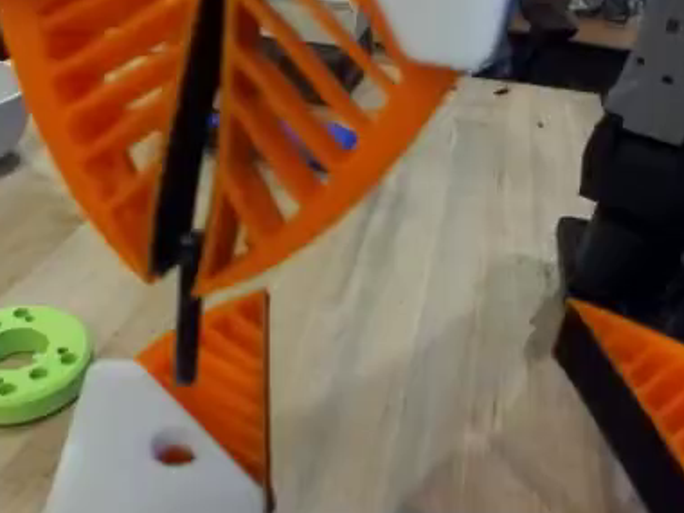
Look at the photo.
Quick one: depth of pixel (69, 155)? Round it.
~5 in.
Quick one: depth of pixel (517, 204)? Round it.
~25 in.
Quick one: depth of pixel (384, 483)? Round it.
~14 in.
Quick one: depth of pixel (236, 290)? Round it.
~19 in.
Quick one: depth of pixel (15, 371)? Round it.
~14 in.
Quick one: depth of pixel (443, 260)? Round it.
~21 in.
